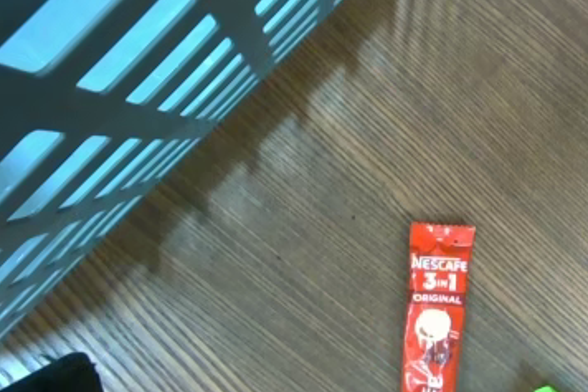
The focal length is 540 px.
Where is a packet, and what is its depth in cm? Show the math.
Location: (441, 242)
Edges: (403, 354), (459, 361)
Apparent size = √((459 − 403)² + (361 − 354)²) = 56 px
Actual size ≈ 3.0 cm
Distance from the camera = focal length × actual size ÷ apparent size = 540 × 3.0 ÷ 56 = 28.9 cm
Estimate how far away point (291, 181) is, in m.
0.289
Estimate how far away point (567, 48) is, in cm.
29.5
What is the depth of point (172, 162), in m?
0.248
